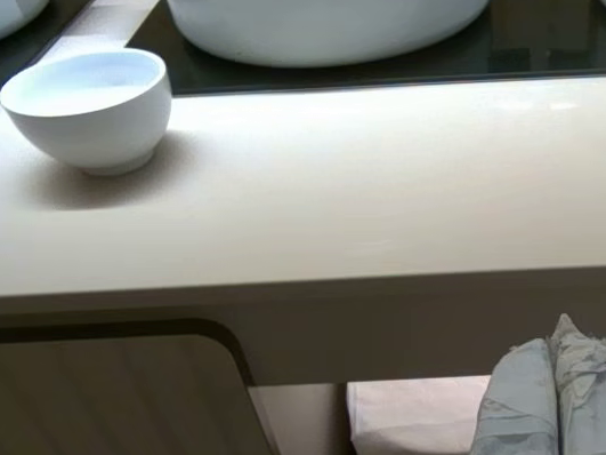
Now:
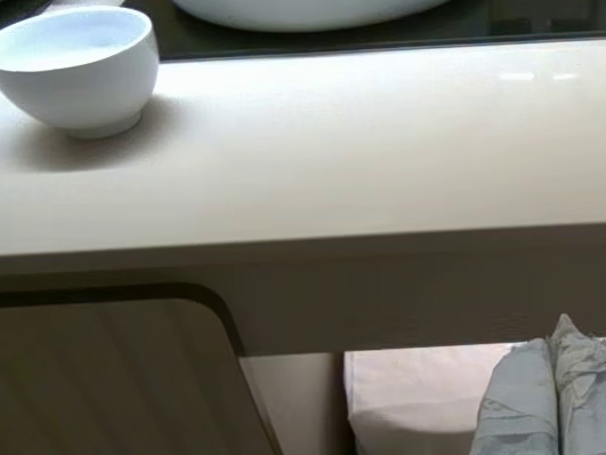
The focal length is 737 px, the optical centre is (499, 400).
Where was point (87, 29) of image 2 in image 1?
[102, 69]
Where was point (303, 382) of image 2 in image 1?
[308, 406]
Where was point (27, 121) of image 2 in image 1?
[44, 158]
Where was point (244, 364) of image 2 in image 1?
[253, 392]
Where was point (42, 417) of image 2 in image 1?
[58, 444]
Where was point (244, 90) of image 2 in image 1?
[253, 126]
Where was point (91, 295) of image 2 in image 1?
[108, 331]
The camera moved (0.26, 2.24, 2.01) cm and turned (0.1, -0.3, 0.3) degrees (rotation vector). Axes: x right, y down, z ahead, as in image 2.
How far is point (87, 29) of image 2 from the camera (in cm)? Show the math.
In image 1: (102, 69)
Lens distortion: too large to triangulate
Depth by eye ≈ 52.6 cm
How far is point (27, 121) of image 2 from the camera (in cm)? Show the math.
In image 1: (44, 158)
Lens distortion: too large to triangulate
Depth by eye ≈ 54.0 cm
